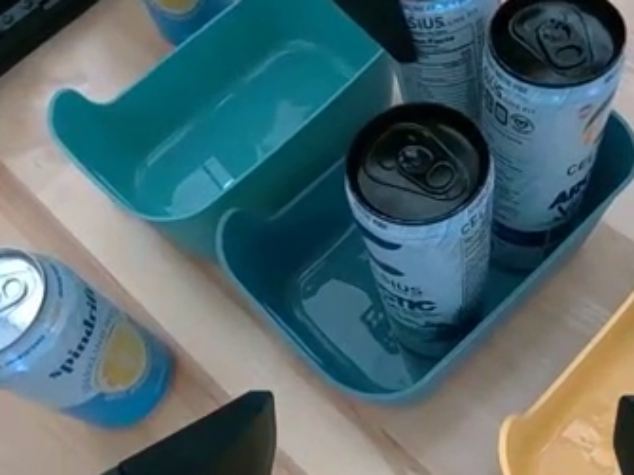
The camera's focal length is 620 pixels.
estimated depth of the silver-and-blue soda can located at (36, 337) ... 27 cm
TCP lateral offset to the silver-and-blue soda can located at (36, 337) ... Left by 17 cm
